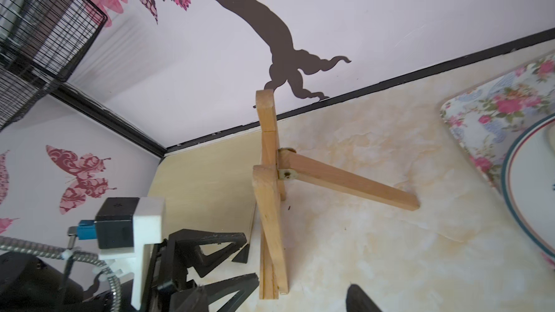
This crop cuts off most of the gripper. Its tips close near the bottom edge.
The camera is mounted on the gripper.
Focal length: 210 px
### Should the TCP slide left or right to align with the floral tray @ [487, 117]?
right

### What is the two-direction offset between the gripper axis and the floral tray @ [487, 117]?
0.301 meters right, then 0.028 meters up

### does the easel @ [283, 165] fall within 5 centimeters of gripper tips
no

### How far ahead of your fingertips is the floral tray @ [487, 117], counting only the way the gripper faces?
roughly 0.247 meters

